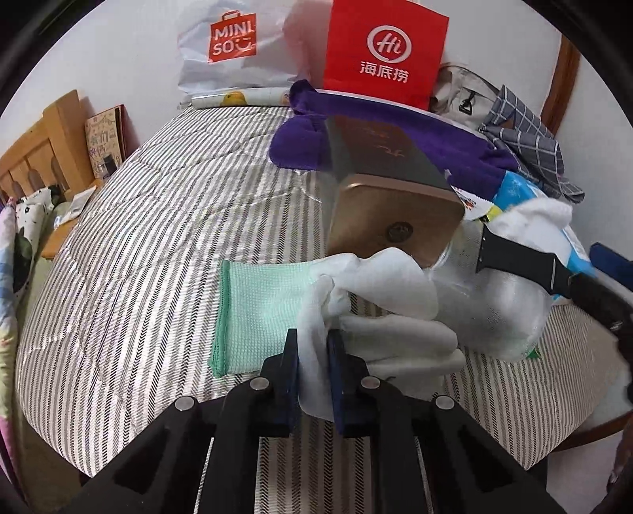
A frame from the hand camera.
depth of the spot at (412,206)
0.12m

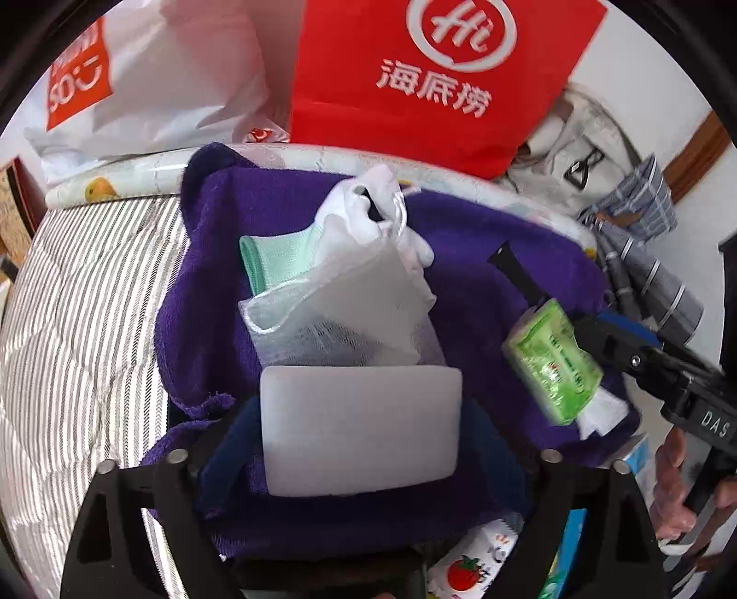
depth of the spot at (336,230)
0.14m

